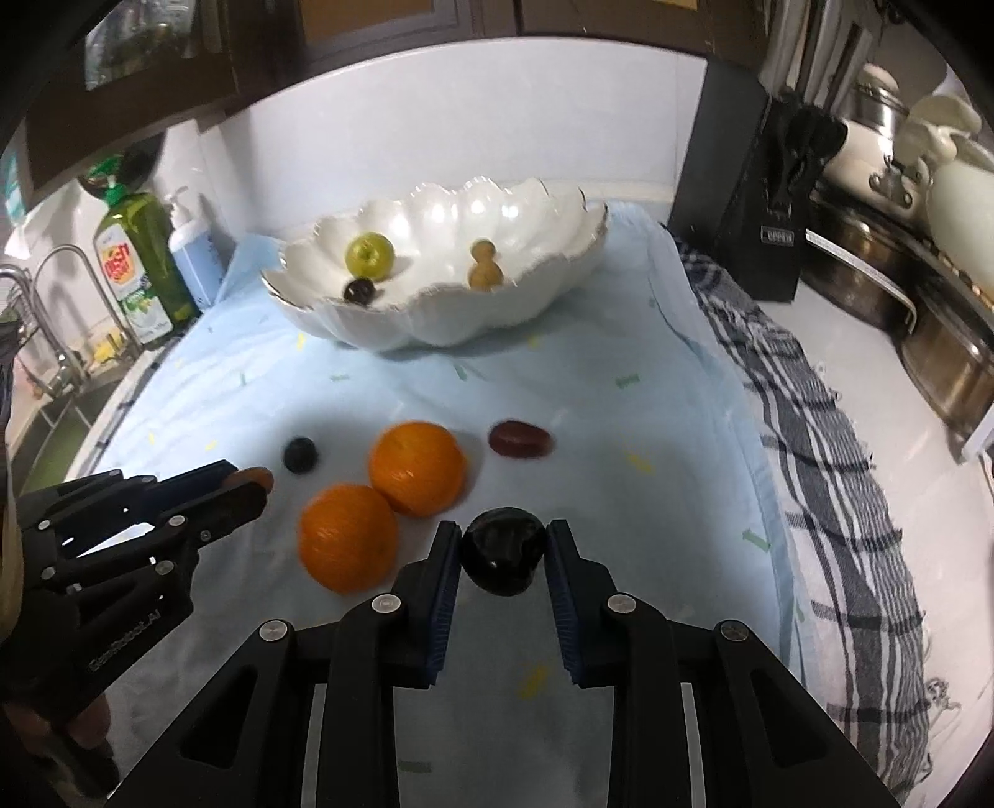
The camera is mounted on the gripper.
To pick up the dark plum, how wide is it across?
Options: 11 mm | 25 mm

25 mm

